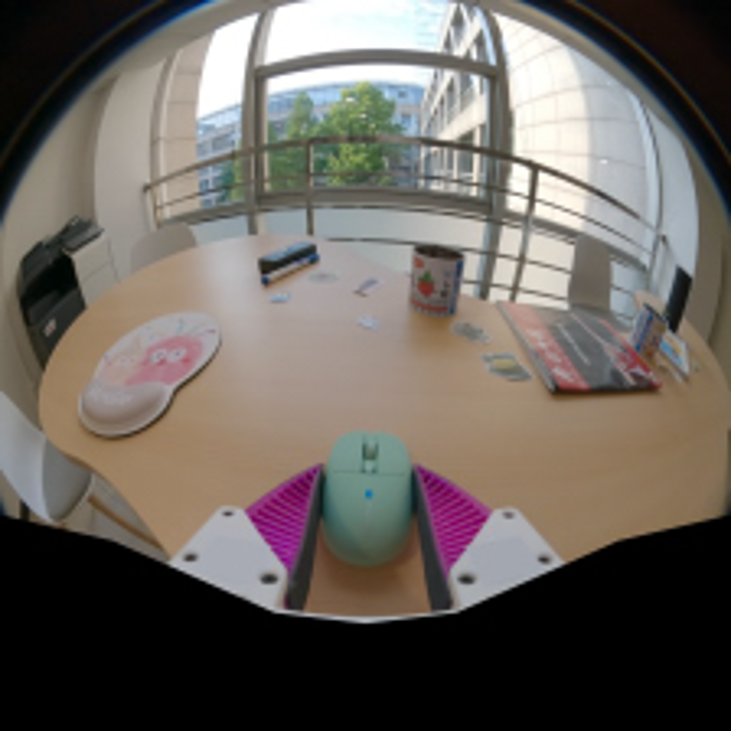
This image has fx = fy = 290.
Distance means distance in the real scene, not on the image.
The segment joining the spot at pixel [210, 386] and the spot at pixel [200, 471] has a length of 10 cm.
The distance between the lens and the spot at pixel [210, 386] is 27 cm.
The z-distance from the camera to the spot at pixel [200, 471] is 19 cm.
